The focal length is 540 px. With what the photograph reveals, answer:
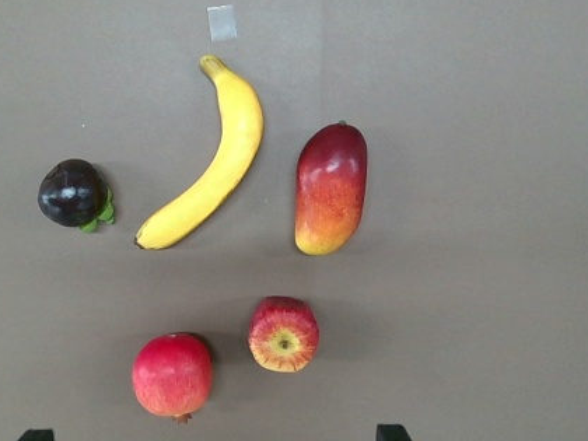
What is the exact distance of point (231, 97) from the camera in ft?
1.591

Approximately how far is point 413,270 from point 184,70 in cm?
29.5

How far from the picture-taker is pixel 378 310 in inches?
21.84

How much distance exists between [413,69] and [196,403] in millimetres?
373

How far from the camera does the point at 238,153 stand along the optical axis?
0.487 metres

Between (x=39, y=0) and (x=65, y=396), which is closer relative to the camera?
(x=39, y=0)

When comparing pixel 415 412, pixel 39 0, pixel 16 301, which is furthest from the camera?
pixel 415 412

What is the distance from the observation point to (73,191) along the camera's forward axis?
18.35 inches

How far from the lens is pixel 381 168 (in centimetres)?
53.0

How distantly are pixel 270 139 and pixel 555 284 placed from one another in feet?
1.047

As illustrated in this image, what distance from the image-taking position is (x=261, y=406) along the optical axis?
56.7 centimetres

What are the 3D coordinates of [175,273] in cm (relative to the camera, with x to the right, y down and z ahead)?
(-11.9, 5.4, 53.7)

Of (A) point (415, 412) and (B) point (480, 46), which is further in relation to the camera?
(A) point (415, 412)

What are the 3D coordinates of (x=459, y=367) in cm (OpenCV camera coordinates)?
(17.1, 15.2, 57.0)

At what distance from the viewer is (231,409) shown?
0.566m

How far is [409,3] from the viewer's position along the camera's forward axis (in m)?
0.505

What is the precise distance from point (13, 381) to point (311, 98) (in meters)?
0.425

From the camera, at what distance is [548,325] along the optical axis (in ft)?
1.859

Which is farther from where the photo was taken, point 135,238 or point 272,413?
point 272,413

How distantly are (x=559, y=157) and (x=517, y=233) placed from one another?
0.081 metres

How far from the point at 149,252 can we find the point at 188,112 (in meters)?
0.143

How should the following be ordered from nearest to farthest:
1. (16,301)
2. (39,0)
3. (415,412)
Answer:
(39,0) → (16,301) → (415,412)

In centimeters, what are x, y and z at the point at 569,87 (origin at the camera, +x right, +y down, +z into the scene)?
(25.6, -12.4, 52.6)
